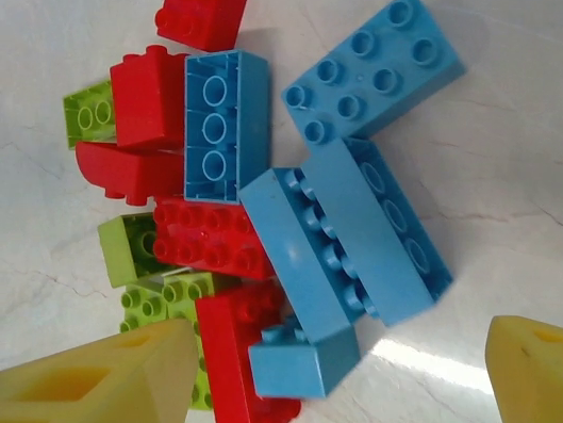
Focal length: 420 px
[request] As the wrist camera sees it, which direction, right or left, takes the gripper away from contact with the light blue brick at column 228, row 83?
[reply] right
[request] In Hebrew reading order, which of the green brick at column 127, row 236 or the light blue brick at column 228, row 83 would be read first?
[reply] the light blue brick
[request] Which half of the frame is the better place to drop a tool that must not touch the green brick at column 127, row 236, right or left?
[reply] right
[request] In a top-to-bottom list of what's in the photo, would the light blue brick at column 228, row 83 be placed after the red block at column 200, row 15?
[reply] yes
